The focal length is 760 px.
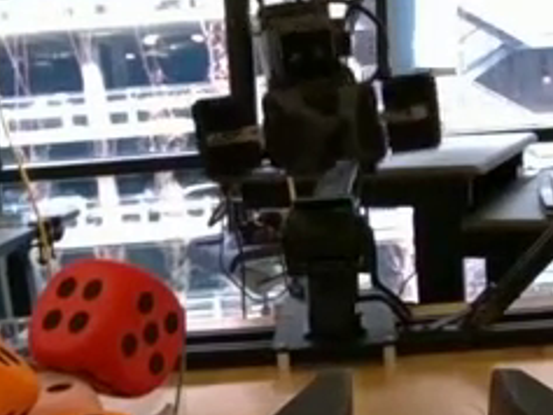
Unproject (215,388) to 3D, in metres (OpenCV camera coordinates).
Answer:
(-0.056, 0.171, 0.707)

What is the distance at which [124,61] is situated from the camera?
116.56 inches

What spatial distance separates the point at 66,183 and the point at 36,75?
41.6cm

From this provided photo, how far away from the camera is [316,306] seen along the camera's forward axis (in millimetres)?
772

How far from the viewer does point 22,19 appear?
2.975 metres

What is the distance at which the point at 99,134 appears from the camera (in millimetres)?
3002

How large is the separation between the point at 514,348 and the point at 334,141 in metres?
0.330

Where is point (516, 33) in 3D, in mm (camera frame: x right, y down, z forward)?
(915, -656, 2849)

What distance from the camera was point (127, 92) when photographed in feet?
9.754

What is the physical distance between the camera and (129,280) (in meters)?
0.534

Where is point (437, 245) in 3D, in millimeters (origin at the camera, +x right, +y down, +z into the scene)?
(255, 61, 1170)

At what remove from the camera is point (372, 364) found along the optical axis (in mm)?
725

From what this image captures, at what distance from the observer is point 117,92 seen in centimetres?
297.7

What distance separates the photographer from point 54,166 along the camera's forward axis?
3.042 m
